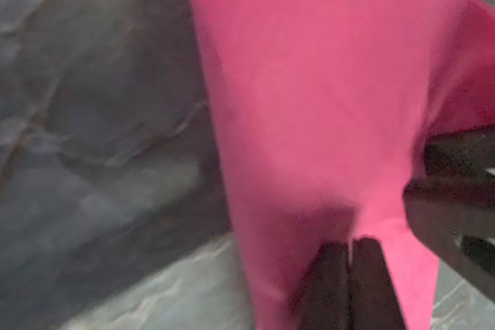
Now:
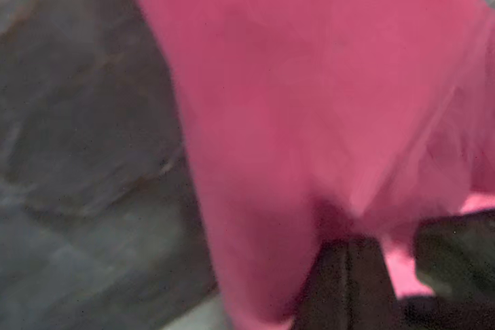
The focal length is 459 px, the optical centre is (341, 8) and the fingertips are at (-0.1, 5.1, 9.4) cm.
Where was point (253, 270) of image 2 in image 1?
[266, 226]
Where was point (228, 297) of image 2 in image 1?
[241, 251]
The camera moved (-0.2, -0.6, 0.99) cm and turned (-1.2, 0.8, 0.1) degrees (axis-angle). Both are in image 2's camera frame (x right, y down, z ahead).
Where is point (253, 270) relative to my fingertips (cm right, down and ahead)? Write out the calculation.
Match in image 1: (266, 226)
Lens distortion: small
Corrected for the turn = (266, 226) rotated by (1.2, -0.8, -0.1) degrees = (261, 215)
Parallax in y = 215 − 270 = -55 px
Pixels from centre = 215 − 8 = 207 px
Depth = (focal length × move down − pixels from centre × move ahead) ÷ parallax = (459 × (-0.6) − 207 × 0.99) ÷ (-55) = (-275.4 − 204.93) ÷ (-55) = -480.33 ÷ (-55) = 8.7 cm
Right of the camera ≈ -1.7 cm
Down from the camera ≈ 4.7 cm
From the fingertips = (right, down, depth) − fingertips = (-1.7, 4.7, 8.7) − (-0.1, 5.1, 9.4) = (-1.6, -0.4, -0.7) cm
Between the fingers? yes
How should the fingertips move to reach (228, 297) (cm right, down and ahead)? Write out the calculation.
Match in image 1: (241, 251)
Lens distortion: small
Corrected for the turn = (241, 251) rotated by (1.2, -0.8, -0.1) degrees = (236, 240)
Parallax in y = 240 − 297 = -57 px
Pixels from centre = 240 − 8 = 232 px
Depth = (focal length × move down − pixels from centre × move ahead) ÷ parallax = (459 × (-0.6) − 232 × 0.99) ÷ (-57) = (-275.4 − 229.68) ÷ (-57) = -505.08 ÷ (-57) = 8.9 cm
Right of the camera ≈ -2.2 cm
Down from the camera ≈ 5.2 cm
From the fingertips = (right, down, depth) − fingertips = (-2.2, 5.2, 8.9) − (-0.1, 5.1, 9.4) = (-2.1, 0.1, -0.5) cm
Between the fingers? maybe
